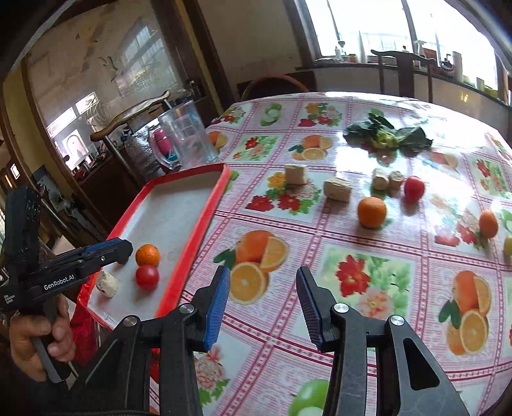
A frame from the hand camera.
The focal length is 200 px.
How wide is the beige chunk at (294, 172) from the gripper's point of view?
1.2 in

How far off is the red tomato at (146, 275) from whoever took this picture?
7.9 in

